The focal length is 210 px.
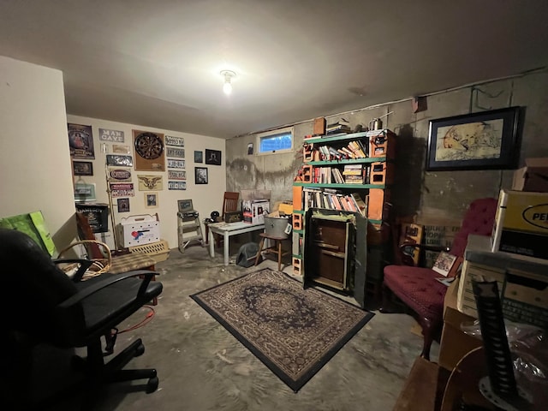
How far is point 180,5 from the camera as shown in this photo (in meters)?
1.13

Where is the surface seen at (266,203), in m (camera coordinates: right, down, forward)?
(-0.13, -0.04, 3.80)

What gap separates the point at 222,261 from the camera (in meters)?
3.46

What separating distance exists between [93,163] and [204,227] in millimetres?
2111

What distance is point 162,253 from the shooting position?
11.3 ft

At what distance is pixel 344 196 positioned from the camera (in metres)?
2.58

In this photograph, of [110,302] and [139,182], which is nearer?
[110,302]

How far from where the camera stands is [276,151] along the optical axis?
373cm

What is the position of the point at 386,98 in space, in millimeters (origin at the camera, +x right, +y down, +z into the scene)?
(1268, -1201, 2377)

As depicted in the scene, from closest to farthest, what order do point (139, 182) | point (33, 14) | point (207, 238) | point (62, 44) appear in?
point (33, 14) < point (62, 44) < point (139, 182) < point (207, 238)

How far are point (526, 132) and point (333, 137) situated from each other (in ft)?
5.38

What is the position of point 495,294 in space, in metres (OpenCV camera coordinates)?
(0.54, 0.22, 0.52)

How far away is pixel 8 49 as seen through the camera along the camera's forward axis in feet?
5.04

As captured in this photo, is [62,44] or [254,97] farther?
[254,97]

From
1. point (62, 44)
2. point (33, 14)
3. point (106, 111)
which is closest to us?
point (33, 14)

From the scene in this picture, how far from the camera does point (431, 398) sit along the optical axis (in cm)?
76

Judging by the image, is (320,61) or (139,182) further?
(139,182)

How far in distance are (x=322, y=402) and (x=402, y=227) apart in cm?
190

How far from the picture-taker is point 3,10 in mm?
1167

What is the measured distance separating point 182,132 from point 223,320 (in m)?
3.46

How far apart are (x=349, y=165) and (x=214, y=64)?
1760 mm

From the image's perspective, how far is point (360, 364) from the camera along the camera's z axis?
153 cm

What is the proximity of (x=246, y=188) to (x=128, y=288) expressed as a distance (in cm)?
312
